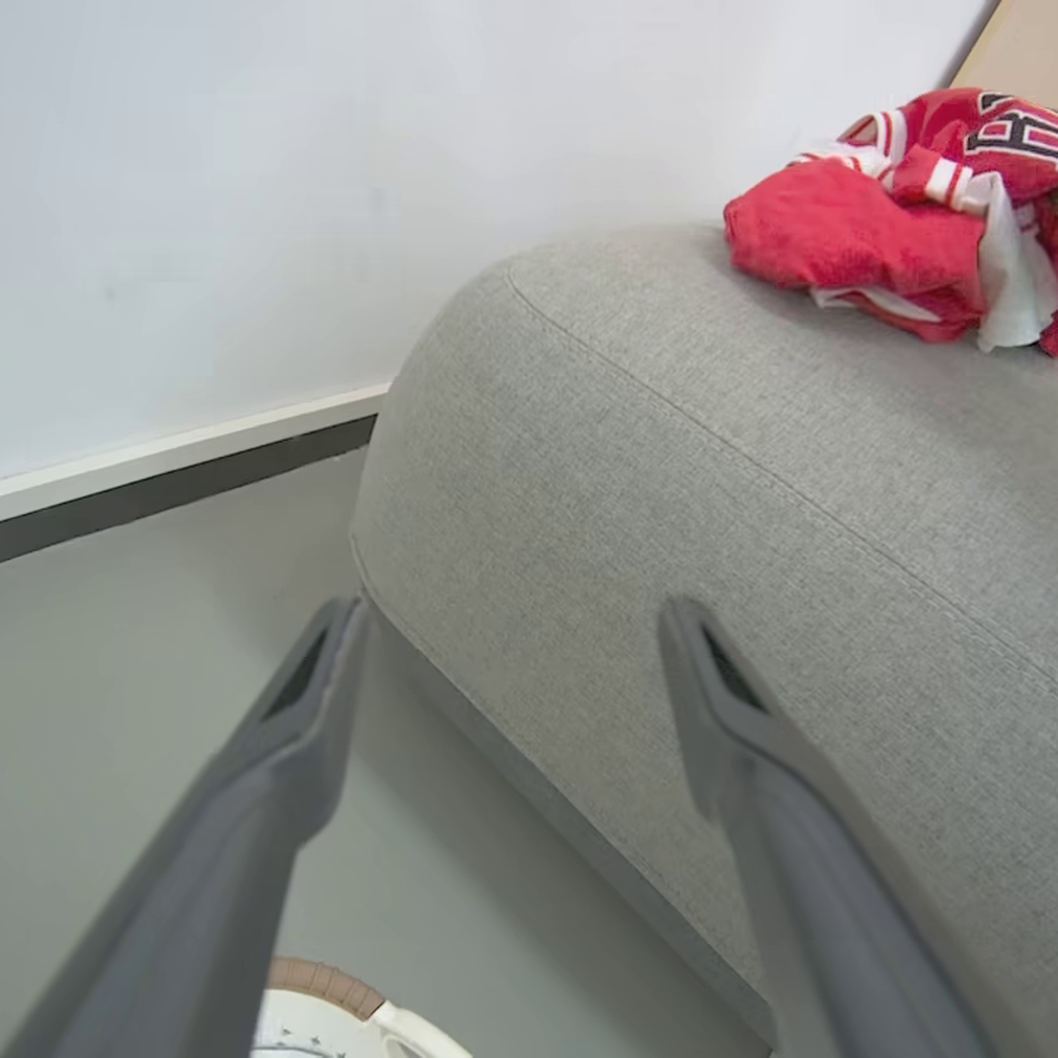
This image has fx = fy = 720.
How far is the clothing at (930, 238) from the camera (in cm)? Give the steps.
Actual size ≈ 12.4 cm
Edges: (920, 335), (946, 89)
Apparent size = √((946 - 920)² + (335 - 89)²) = 247 px
Depth = focal length × actual size / apparent size = 720 × 12.4 / 247 = 36.1 cm
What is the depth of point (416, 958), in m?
0.43
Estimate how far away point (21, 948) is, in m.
0.37
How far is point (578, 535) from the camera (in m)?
0.35
